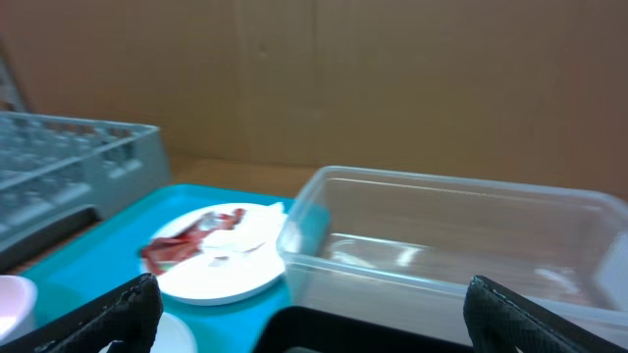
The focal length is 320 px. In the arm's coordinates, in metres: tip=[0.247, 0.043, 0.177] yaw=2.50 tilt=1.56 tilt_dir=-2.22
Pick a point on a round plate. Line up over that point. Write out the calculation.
Round plate: at (206, 280)
Going straight down, the gripper lands: below the image
Offset right in the image ≈ -0.120 m
Offset up in the image ≈ 0.199 m
Image right, in the arm's axes = (cos(yaw), sin(yaw)) = (cos(2.50), sin(2.50)) = (-0.801, 0.598)
Image up, in the arm's axes = (-sin(yaw), cos(yaw)) = (-0.598, -0.801)
Move = offset right × image right + offset up × image up = -0.120 × (-0.801, 0.598) + 0.199 × (-0.598, -0.801) = (-0.023, -0.231) m
New position = tip + move = (0.247, 0.043) + (-0.023, -0.231) = (0.224, -0.188) m
Length of the move = √((-0.023)² + (-0.231)²) = 0.232 m
Lined up before the move (within 0.02 m)? 0.232 ≥ 0.02, so no
